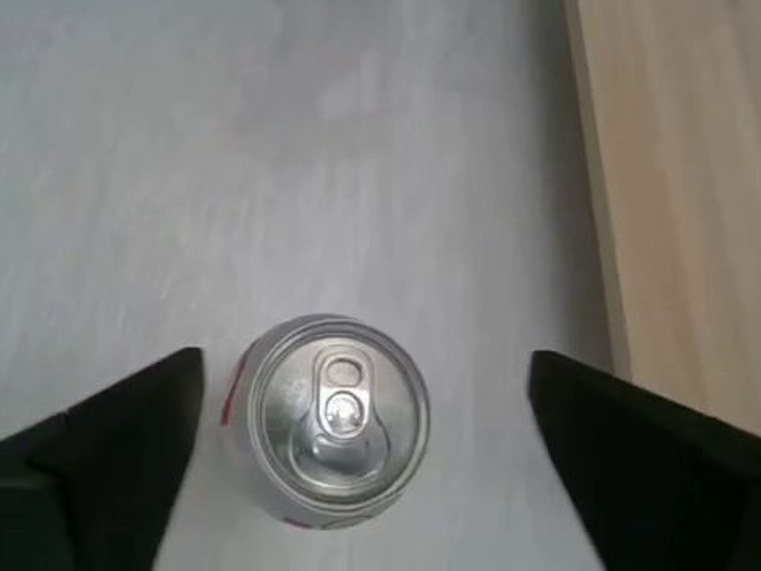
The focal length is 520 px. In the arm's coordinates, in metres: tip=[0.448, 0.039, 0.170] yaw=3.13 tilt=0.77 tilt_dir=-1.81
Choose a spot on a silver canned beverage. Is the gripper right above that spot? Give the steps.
Silver canned beverage: at (332, 413)
Spot straight below the gripper: (326, 403)
Error right in the picture ≈ 0.002 m
Error up in the picture ≈ -0.003 m
Picture right, in the arm's axes = (cos(yaw), sin(yaw)) = (cos(3.13), sin(3.13)) = (-1.000, 0.012)
Picture up, in the arm's axes = (-sin(yaw), cos(yaw)) = (-0.012, -1.000)
Move = error right × picture right + error up × picture up = 0.002 × (-1.000, 0.012) + (-0.003) × (-0.012, -1.000) = (-0.002, 0.003) m
Target = tip + move = (0.448, 0.039) + (-0.002, 0.003) = (0.446, 0.042) m
Length of the move = √((-0.002)² + 0.003²) = 0.004 m
Lined up (within 0.02 m)? 0.004 < 0.02, so yes
